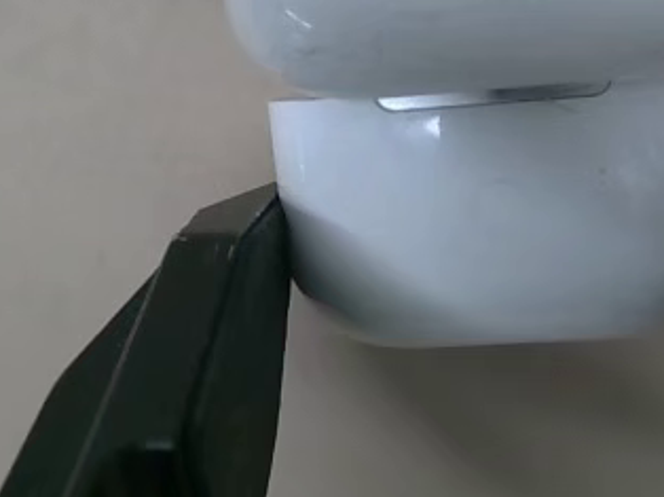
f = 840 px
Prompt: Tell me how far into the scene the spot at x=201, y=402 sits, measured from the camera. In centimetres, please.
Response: 6.6cm.

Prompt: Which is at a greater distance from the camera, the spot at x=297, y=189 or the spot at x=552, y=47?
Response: The spot at x=297, y=189.

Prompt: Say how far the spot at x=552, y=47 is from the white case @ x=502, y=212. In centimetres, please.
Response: 1.9cm.

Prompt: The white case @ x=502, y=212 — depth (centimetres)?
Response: 8.2cm.

